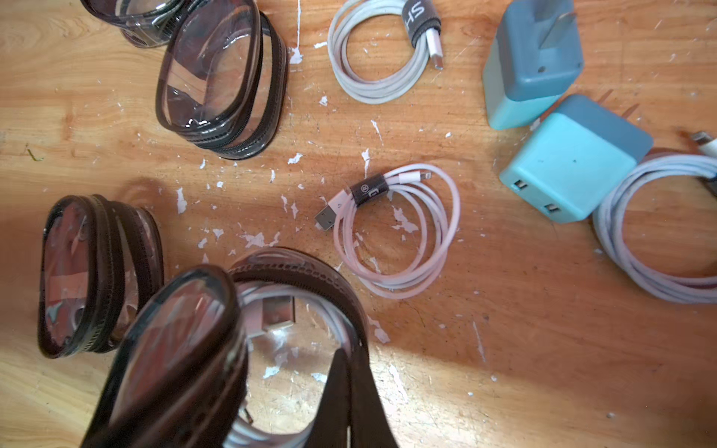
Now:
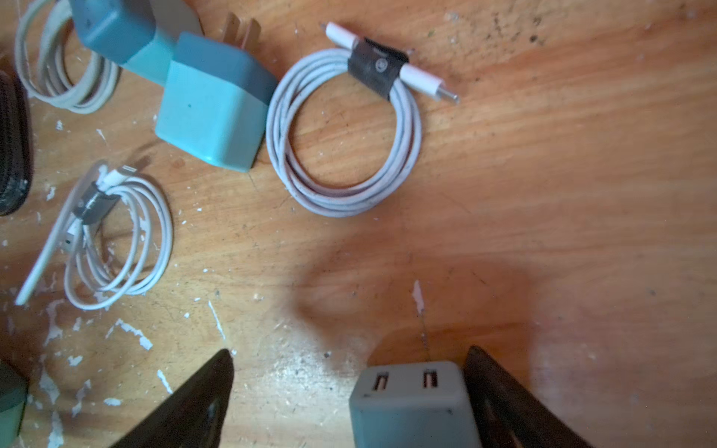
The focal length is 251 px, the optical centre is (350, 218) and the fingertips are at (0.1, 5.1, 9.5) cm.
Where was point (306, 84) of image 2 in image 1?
[653, 172]
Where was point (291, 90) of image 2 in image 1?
[641, 173]
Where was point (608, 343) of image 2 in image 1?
out of view
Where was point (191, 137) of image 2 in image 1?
[568, 188]
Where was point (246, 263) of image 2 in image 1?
[529, 302]
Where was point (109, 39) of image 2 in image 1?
[541, 86]
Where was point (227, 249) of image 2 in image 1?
[508, 282]
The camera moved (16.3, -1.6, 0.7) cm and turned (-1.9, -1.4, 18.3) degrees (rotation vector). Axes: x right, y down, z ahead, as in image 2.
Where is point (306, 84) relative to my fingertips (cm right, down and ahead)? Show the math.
Same point in image 1: (653, 172)
Lens distortion: small
With the camera's turn undone = (653, 172) rotated by (1.9, 1.4, -18.3) degrees = (640, 64)
Parallax in x = 640 - 306 = 334 px
Pixels from centre = 640 - 350 = 290 px
Depth = (focal length * move right - pixels from centre * move ahead) / parallax = (251 * 16.3 - 290 * 0.7) / 334 = (4091.3 - 203) / 334 = 3888.3 / 334 = 11.6 cm
Right of the camera ~ -2.0 cm
Down from the camera ~ -5.8 cm
Offset = (right, down, depth) - fingertips = (-2.0, -5.8, 11.6) - (0.1, 5.1, 9.5) = (-2.1, -10.9, 2.1) cm
Between the fingers? no
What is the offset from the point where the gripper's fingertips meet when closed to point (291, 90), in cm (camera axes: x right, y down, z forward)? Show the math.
Same point in image 1: (641, 173)
Lens distortion: small
With the camera's turn undone = (641, 173) rotated by (1.9, 1.4, -18.3) degrees = (628, 69)
Parallax in x = 628 - 291 = 337 px
Pixels from centre = 628 - 350 = 278 px
Depth = (focal length * move right - pixels from centre * move ahead) / parallax = (251 * 16.3 - 278 * 0.7) / 337 = (4091.3 - 194.6) / 337 = 3896.7 / 337 = 11.6 cm
Right of the camera ~ -2.7 cm
Down from the camera ~ -5.5 cm
Offset = (right, down, depth) - fingertips = (-2.7, -5.5, 11.6) - (0.1, 5.1, 9.5) = (-2.8, -10.6, 2.1) cm
Between the fingers? no
